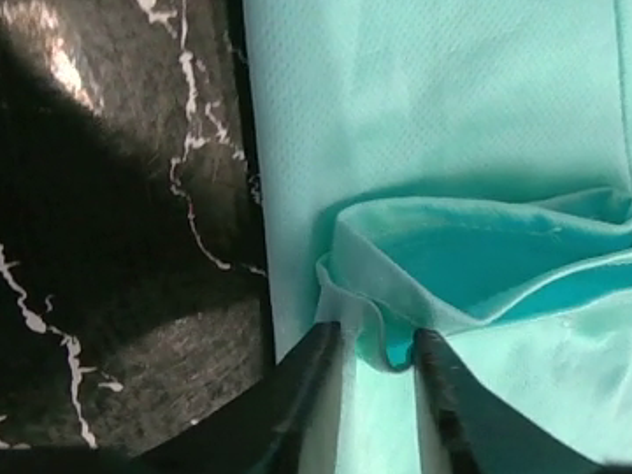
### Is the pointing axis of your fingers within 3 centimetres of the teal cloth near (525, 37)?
Nope.

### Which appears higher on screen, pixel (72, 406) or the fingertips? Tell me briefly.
In the camera image, the fingertips appear higher than pixel (72, 406).

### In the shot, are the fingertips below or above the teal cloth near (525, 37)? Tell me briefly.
The fingertips appear below the teal cloth near (525, 37) in the shot.

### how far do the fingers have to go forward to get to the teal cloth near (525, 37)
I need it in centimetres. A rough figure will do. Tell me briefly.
Around 7 centimetres to go.

